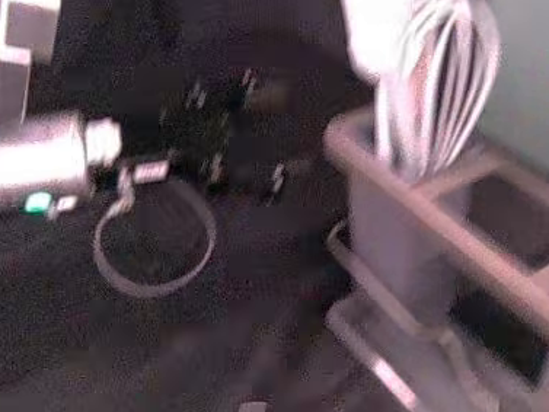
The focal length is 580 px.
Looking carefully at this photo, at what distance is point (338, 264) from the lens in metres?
0.467

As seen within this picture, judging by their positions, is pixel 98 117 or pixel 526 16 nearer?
pixel 98 117

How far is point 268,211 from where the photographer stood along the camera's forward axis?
525 millimetres

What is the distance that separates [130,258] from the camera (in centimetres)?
49.0

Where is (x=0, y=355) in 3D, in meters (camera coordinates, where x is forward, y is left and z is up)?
(0.427, 0.191, -0.106)

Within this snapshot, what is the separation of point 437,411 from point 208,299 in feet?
0.623

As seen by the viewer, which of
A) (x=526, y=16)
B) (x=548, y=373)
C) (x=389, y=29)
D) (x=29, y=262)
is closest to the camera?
(x=548, y=373)

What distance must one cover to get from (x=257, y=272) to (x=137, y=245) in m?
0.109

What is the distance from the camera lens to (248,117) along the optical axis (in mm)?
459

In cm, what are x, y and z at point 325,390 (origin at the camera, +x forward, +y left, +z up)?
(37.3, -3.4, -12.1)

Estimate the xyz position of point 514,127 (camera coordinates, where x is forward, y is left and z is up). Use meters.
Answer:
(0.918, -0.401, 0.132)

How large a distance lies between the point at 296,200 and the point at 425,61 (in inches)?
11.09

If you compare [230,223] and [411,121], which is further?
[230,223]

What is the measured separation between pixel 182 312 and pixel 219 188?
3.94 inches

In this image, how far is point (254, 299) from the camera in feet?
1.453

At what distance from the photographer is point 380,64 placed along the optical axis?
0.275 meters

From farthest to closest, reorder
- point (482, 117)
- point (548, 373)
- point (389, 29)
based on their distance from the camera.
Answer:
1. point (482, 117)
2. point (389, 29)
3. point (548, 373)

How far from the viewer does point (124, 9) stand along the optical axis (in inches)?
30.22

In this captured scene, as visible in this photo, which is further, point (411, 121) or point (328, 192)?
point (328, 192)

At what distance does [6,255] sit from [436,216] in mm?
396

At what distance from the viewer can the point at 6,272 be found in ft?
1.626

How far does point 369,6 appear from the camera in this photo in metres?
0.268

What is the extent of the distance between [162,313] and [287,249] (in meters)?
0.113
